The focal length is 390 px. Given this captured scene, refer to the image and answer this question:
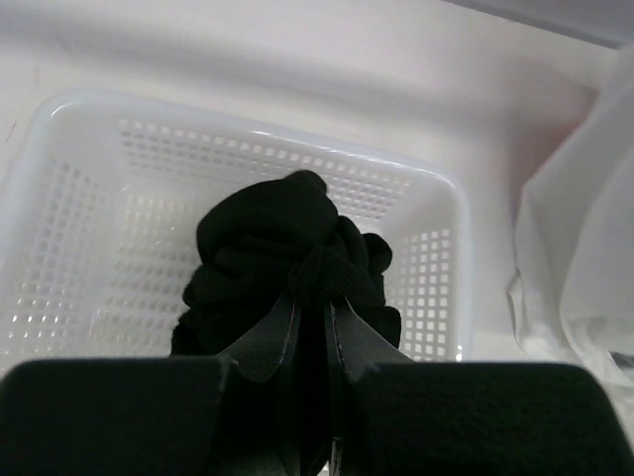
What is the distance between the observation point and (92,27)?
39.7cm

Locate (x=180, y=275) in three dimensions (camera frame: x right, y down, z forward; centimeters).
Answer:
(-13.1, 2.9, 36.7)

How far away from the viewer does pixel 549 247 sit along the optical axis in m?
0.452

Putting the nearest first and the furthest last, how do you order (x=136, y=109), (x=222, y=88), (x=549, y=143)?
(x=136, y=109) → (x=222, y=88) → (x=549, y=143)

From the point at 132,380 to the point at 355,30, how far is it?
0.523 metres

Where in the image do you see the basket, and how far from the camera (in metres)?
(89, 179), 0.321 metres

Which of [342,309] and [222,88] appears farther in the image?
[222,88]

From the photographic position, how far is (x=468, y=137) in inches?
19.02

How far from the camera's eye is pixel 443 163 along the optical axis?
1.533 feet

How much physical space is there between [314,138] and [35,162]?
0.202 meters

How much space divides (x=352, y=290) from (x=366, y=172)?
23.3 centimetres

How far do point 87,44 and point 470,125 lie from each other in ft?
1.446

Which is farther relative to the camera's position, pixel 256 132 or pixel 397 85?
pixel 397 85

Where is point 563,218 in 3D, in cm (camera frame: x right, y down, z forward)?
(26.6, -2.8, 42.0)

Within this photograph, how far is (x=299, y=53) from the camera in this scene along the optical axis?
44.9 centimetres

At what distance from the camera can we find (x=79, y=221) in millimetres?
320

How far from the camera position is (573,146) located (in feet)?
1.292

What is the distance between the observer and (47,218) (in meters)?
0.283
